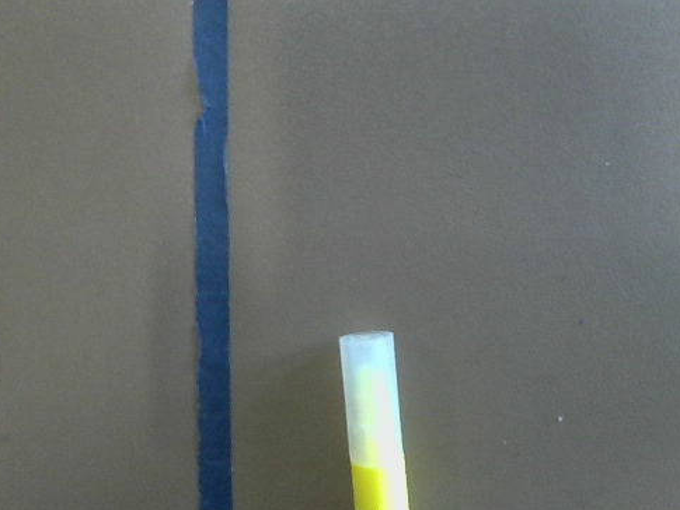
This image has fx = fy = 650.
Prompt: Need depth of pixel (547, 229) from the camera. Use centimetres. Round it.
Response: I'd estimate 19 centimetres.

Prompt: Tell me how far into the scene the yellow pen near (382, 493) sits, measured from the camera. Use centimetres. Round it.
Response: Somewhere near 18 centimetres.

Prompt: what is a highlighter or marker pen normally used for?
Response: it's normally used for marking or highlighting text.

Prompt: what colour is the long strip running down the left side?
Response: the strip is dark blue.

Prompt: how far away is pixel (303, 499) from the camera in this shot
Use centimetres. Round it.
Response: 19 centimetres or so.

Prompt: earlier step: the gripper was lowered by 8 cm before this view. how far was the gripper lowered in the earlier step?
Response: 8 cm

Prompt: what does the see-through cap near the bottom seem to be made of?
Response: translucent plastic

